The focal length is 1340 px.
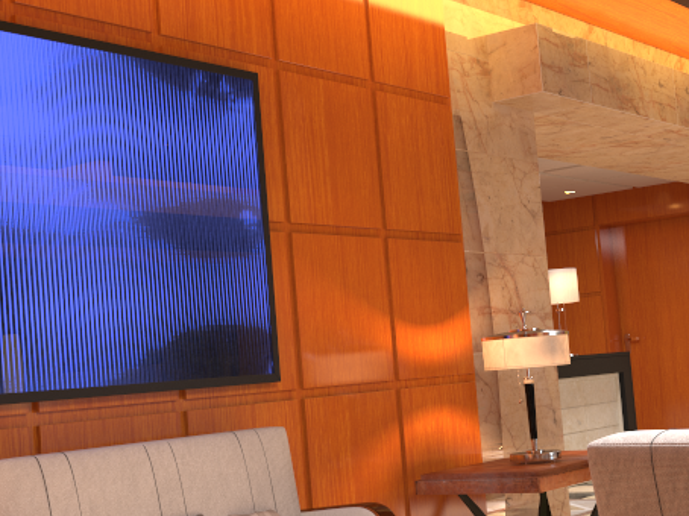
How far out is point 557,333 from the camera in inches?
269

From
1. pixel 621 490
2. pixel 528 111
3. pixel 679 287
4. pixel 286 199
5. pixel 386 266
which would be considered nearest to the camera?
pixel 621 490

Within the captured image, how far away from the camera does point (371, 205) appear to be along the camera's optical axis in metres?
7.05

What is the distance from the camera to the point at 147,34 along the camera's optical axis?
5.90 meters

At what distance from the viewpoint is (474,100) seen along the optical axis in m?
8.11

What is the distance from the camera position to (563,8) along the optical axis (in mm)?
9182

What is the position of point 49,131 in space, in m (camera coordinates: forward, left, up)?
(5.29, 1.15, 0.50)

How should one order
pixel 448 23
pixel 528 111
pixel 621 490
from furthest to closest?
1. pixel 528 111
2. pixel 448 23
3. pixel 621 490

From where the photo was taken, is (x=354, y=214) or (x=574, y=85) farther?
(x=574, y=85)

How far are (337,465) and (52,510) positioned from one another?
205 centimetres

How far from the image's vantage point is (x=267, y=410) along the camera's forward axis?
6.20 meters

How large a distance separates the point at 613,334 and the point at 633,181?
2543mm

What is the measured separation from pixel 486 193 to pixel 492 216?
0.47 ft

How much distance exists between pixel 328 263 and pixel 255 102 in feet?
3.01

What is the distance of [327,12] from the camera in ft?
22.8

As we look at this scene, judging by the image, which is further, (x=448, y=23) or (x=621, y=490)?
(x=448, y=23)

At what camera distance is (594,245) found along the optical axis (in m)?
16.0

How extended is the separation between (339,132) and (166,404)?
6.13 feet

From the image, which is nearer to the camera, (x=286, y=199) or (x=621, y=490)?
(x=621, y=490)

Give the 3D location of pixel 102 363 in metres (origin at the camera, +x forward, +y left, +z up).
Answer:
(5.37, 0.96, -0.42)

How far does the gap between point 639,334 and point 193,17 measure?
1099 centimetres

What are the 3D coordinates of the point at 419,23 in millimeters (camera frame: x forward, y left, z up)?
(7635, -428, 1334)

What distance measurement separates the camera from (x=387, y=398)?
697 cm
